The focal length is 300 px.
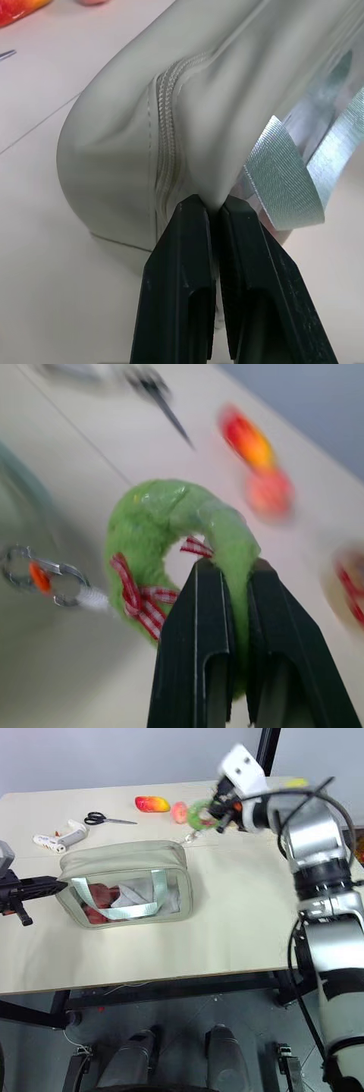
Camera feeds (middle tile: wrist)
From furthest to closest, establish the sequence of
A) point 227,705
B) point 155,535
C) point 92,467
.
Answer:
point 92,467, point 155,535, point 227,705

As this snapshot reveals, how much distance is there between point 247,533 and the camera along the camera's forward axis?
87 millimetres

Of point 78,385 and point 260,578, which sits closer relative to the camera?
point 260,578

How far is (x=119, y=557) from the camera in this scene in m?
0.118

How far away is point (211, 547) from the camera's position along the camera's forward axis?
94mm

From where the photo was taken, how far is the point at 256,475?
1.442ft

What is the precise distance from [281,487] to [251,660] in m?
0.400

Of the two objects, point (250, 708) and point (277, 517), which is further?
point (277, 517)

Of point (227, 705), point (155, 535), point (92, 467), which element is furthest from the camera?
point (92, 467)

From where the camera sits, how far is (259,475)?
440 mm

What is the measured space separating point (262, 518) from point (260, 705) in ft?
1.120

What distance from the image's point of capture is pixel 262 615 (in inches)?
2.50

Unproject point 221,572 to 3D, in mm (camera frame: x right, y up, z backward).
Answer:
(10, -7, -76)

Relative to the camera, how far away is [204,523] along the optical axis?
102 mm

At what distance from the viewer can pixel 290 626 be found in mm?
62

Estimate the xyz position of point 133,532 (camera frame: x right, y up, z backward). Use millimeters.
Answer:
(-19, 5, -120)

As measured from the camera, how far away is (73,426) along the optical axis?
404 millimetres

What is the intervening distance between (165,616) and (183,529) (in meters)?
0.034

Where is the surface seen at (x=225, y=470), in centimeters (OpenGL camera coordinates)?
(6.3, 10.9, -42.9)

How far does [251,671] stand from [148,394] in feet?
1.736

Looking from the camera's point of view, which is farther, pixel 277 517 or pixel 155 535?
pixel 277 517

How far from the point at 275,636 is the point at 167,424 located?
0.462 meters

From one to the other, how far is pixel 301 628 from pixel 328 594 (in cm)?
31.8
